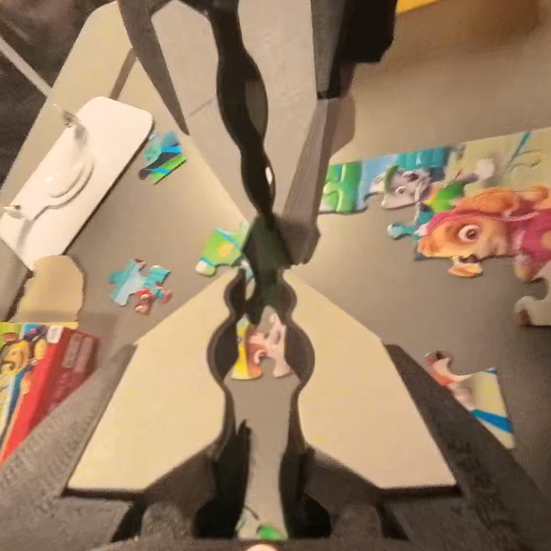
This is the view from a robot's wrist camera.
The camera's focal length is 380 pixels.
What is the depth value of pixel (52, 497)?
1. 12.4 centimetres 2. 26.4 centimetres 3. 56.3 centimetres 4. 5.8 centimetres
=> 4
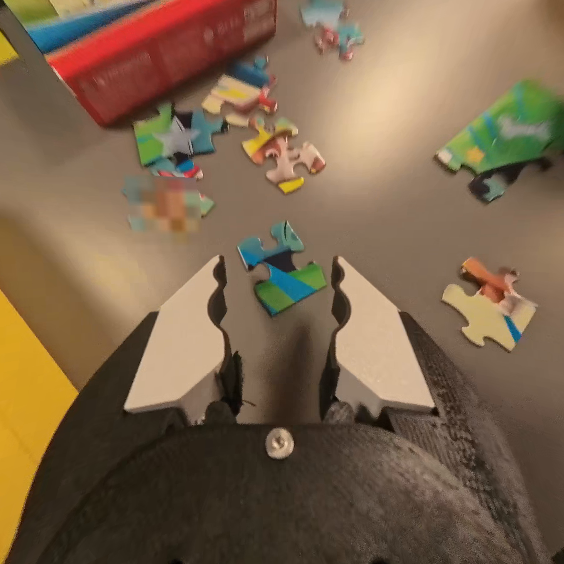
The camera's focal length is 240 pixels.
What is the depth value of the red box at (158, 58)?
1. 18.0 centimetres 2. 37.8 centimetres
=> 1
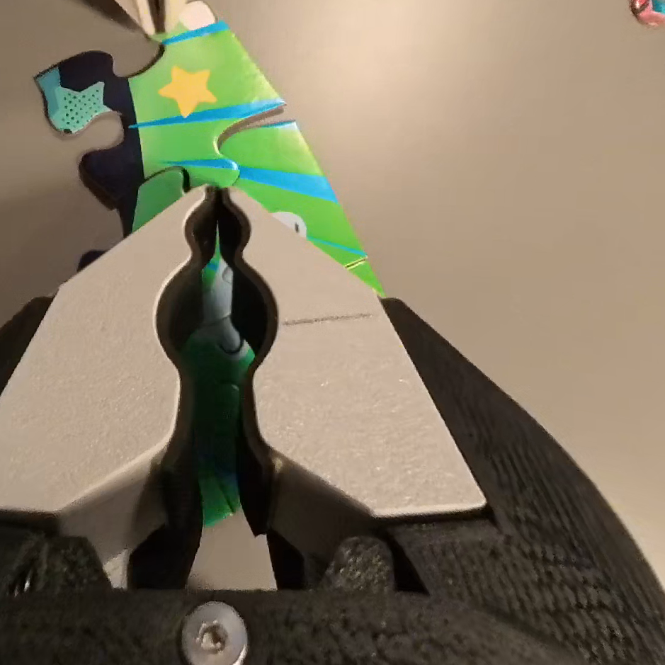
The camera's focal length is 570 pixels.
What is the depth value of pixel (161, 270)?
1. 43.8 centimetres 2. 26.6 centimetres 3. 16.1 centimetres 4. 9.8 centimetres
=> 4
